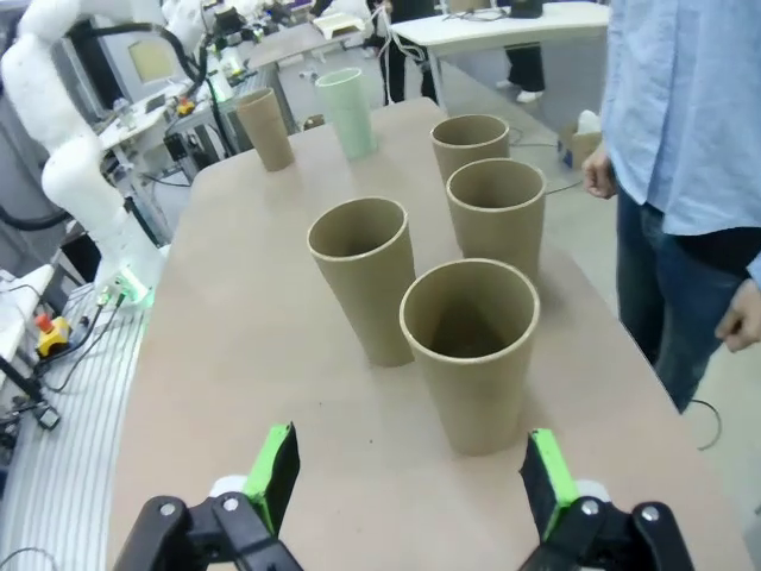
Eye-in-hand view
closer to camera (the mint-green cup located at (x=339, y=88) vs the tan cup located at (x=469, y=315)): the tan cup
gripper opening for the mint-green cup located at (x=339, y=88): 7.7 cm
